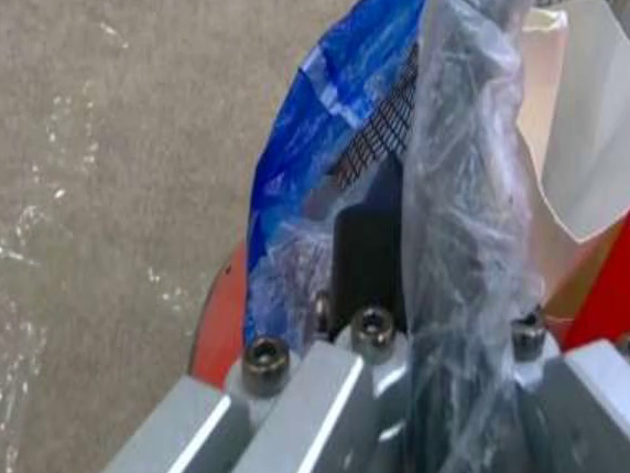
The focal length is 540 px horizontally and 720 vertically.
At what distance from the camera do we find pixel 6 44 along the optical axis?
46.0 centimetres

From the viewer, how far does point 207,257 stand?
0.452m

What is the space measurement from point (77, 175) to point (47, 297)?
7.8cm

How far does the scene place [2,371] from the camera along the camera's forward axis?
0.384 m

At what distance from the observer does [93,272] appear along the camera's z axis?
422mm

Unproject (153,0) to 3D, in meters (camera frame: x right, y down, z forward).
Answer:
(-0.154, -0.171, 0.517)

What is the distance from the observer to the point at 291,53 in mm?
548

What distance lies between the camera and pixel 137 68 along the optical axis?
1.605 feet

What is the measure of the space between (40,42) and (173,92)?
0.112 m

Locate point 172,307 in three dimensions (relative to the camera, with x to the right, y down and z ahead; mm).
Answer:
(-110, 40, 430)

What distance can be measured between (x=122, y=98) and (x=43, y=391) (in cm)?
19.3

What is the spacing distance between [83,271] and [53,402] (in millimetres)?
74

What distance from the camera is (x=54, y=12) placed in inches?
19.00

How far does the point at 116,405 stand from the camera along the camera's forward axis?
397 mm

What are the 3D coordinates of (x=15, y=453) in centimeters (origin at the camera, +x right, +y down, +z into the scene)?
(-19.4, 10.6, 37.1)

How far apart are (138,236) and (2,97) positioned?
13.8 centimetres

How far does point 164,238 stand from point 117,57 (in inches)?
5.46

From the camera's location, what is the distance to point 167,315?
428 mm
